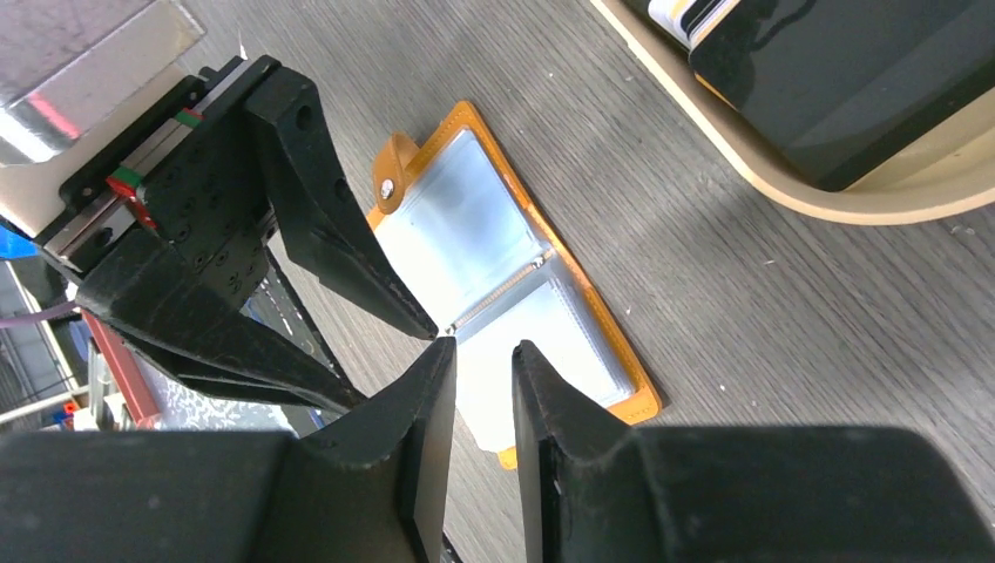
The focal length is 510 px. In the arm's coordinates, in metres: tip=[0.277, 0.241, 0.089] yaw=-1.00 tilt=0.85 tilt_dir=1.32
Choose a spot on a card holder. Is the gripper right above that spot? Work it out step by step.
Card holder: at (478, 255)
Where the gripper would land: (602, 287)
Gap right in the picture ≈ -0.059 m
Gap up in the picture ≈ 0.007 m
Picture right, in the arm's axes = (cos(yaw), sin(yaw)) = (cos(-1.00), sin(-1.00)) = (0.540, -0.841)
Picture up, in the arm's axes = (-sin(yaw), cos(yaw)) = (0.841, 0.540)
Move = gap right × picture right + gap up × picture up = -0.059 × (0.540, -0.841) + 0.007 × (0.841, 0.540) = (-0.026, 0.053) m
Target = tip + move = (0.277, 0.241) + (-0.026, 0.053) = (0.251, 0.294) m
Length of the move = √((-0.026)² + 0.053²) = 0.059 m
Lined up (within 0.02 m)? 0.059 ≥ 0.02, so no
